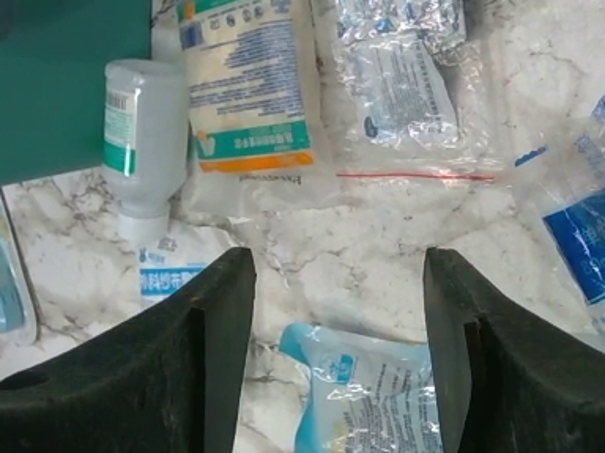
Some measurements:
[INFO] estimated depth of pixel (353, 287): 31.5 centimeters.
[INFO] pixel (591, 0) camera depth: 21.0 centimeters.
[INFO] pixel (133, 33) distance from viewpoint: 35.5 centimeters.
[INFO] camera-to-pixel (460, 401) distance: 10.1 centimeters.
